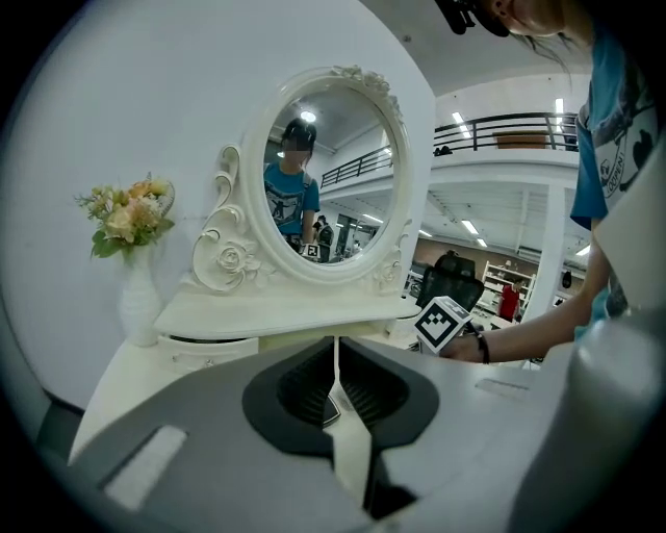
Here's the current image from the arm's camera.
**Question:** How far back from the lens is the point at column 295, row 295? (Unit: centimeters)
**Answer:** 40.2 centimeters

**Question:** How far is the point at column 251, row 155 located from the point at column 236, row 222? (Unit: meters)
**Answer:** 0.142 meters

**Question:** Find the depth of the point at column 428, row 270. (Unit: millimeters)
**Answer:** 1295 millimeters

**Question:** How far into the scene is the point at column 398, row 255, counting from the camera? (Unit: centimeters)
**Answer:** 57.5 centimeters

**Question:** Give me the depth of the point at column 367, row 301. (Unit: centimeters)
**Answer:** 51.3 centimeters

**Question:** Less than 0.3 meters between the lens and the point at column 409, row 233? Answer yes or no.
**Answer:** No

